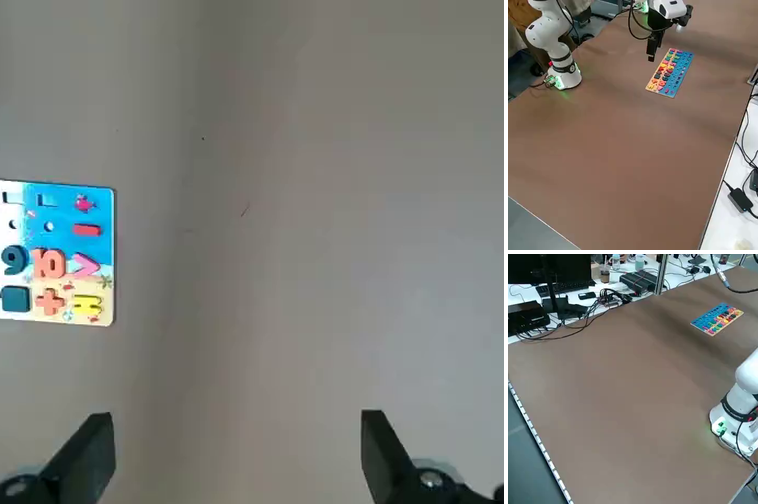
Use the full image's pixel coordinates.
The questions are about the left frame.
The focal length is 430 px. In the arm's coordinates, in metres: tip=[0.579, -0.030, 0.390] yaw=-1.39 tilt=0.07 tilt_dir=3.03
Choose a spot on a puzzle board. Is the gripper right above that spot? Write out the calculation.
Puzzle board: pixel (107, 219)
Going straight down, the gripper lands at: (264, 252)
Error right in the picture ≈ -0.194 m
Error up in the picture ≈ 0.045 m
Picture right, in the arm's axes = (cos(yaw), sin(yaw)) = (cos(-1.39), sin(-1.39)) = (0.180, -0.984)
Picture up, in the arm's axes = (-sin(yaw), cos(yaw)) = (0.984, 0.180)
Move = error right * picture right + error up * picture up = -0.194 * (0.180, -0.984) + 0.045 * (0.984, 0.180) = (0.009, 0.199) m
Goal = tip + move = (0.579, -0.030) + (0.009, 0.199) = (0.588, 0.169) m
Distance to move = sqrt(0.009^2 + 0.199^2) = 0.199 m
Lined up (within 0.02 m)? 0.199 >= 0.02, so no
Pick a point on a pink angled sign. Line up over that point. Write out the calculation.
Pink angled sign: pixel (93, 267)
Going straight down, the gripper lands at: (264, 252)
Error right in the picture ≈ -0.218 m
Error up in the picture ≈ -0.015 m
Picture right, in the arm's axes = (cos(yaw), sin(yaw)) = (cos(-1.39), sin(-1.39)) = (0.180, -0.984)
Picture up, in the arm's axes = (-sin(yaw), cos(yaw)) = (0.984, 0.180)
Move = error right * picture right + error up * picture up = -0.218 * (0.180, -0.984) + (-0.015) * (0.984, 0.180) = (-0.054, 0.212) m
Goal = tip + move = (0.579, -0.030) + (-0.054, 0.212) = (0.525, 0.182) m
Distance to move = sqrt((-0.054)^2 + 0.212^2) = 0.219 m
Lined up to begin with (within 0.02 m)? 0.219 >= 0.02, so no
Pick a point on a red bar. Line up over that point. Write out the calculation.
Red bar: pixel (86, 231)
Going straight down, the gripper lands at: (264, 252)
Error right in the picture ≈ -0.222 m
Error up in the picture ≈ 0.029 m
Picture right, in the arm's axes = (cos(yaw), sin(yaw)) = (cos(-1.39), sin(-1.39)) = (0.180, -0.984)
Picture up, in the arm's axes = (-sin(yaw), cos(yaw)) = (0.984, 0.180)
Move = error right * picture right + error up * picture up = -0.222 * (0.180, -0.984) + 0.029 * (0.984, 0.180) = (-0.011, 0.224) m
Goal = tip + move = (0.579, -0.030) + (-0.011, 0.224) = (0.568, 0.194) m
Distance to move = sqrt((-0.011)^2 + 0.224^2) = 0.224 m
Lined up to begin with (within 0.02 m)? 0.224 >= 0.02, so no
